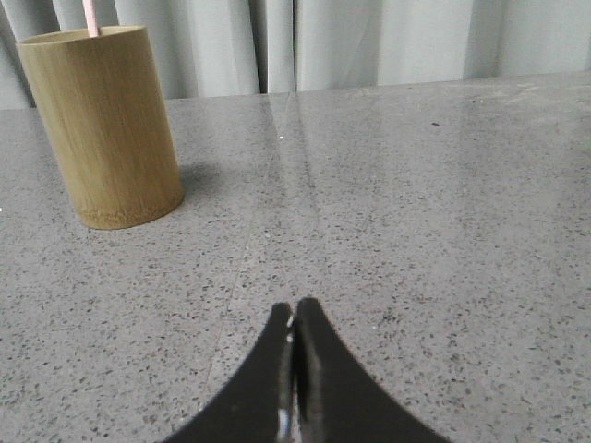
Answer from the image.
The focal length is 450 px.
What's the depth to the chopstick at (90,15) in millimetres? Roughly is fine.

325 millimetres.

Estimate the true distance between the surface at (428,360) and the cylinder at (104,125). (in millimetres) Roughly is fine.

234 millimetres.

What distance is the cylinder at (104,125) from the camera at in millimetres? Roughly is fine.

291 millimetres.

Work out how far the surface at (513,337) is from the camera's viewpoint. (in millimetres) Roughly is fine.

206 millimetres.

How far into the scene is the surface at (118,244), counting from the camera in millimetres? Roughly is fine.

308 millimetres.

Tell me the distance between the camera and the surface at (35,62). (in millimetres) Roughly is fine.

273 millimetres.

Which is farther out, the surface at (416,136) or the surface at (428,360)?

The surface at (416,136).

